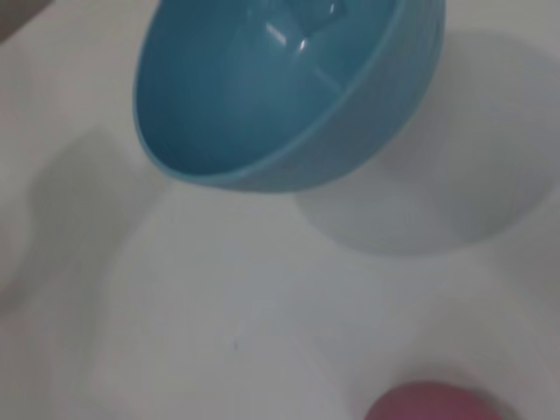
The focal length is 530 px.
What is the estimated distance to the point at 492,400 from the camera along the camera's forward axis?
21.8 centimetres

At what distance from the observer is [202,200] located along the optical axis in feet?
1.12

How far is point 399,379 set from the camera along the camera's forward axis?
0.24 m
